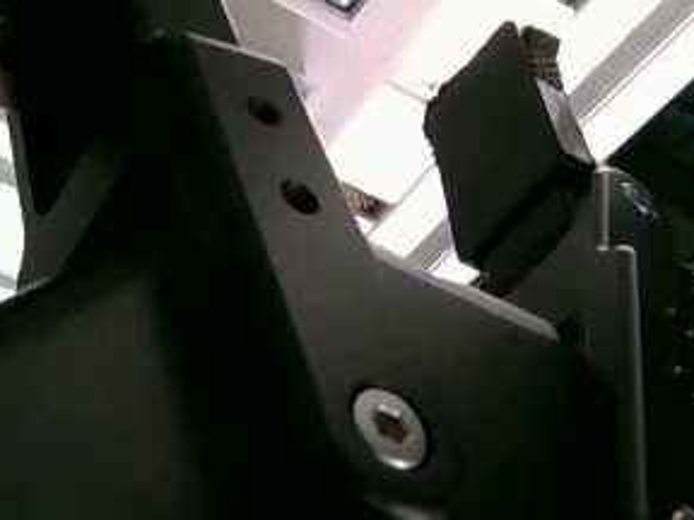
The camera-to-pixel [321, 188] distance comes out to nine centimetres.
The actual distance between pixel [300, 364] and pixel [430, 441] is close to one centimetre.
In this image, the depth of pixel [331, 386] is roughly seven centimetres.
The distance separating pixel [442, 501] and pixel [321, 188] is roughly three centimetres.
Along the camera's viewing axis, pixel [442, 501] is seven centimetres out.
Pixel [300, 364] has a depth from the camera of seven centimetres.
